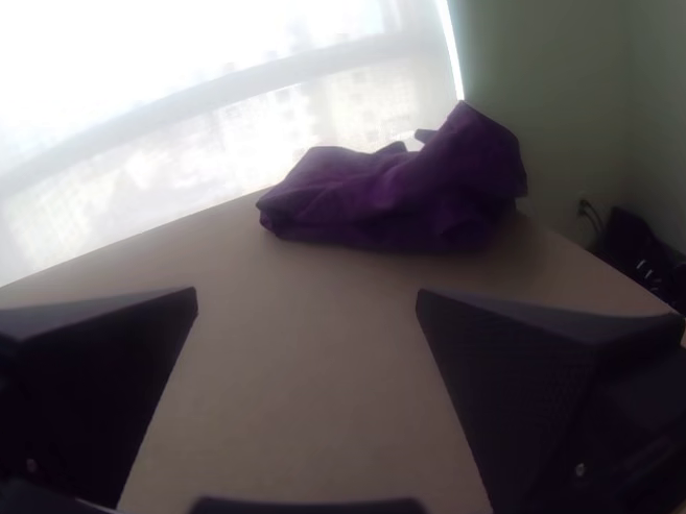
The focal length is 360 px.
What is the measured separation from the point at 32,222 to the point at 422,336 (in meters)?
0.851

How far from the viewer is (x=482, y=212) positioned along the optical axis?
0.274 meters

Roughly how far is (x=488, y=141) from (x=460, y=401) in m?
0.216

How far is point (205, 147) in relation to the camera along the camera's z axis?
65.8cm

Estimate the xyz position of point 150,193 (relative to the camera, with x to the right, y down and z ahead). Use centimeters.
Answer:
(-40.0, -12.4, 66.4)

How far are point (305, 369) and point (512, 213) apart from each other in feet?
0.819

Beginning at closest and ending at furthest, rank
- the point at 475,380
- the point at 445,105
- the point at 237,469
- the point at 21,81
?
the point at 475,380 → the point at 237,469 → the point at 21,81 → the point at 445,105

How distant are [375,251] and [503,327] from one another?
272 mm

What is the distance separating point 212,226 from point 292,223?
0.148 metres

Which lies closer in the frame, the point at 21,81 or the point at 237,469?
the point at 237,469

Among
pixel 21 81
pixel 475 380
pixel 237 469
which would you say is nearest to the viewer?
pixel 475 380

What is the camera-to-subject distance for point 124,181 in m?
0.634

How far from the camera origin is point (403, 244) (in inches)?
12.52

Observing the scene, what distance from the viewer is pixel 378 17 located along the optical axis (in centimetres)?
63.1

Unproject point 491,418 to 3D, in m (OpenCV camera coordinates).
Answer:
(0.034, 0.038, 0.072)

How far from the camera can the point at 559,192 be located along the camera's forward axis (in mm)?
1054

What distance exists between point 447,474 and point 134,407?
0.514 feet

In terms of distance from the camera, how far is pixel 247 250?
0.394 m

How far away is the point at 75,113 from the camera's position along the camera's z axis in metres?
0.530

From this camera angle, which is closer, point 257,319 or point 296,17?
point 257,319

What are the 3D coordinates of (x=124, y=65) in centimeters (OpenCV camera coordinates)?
(-42.0, -36.1, 52.4)

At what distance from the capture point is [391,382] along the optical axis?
0.217 metres

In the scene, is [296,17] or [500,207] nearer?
[500,207]
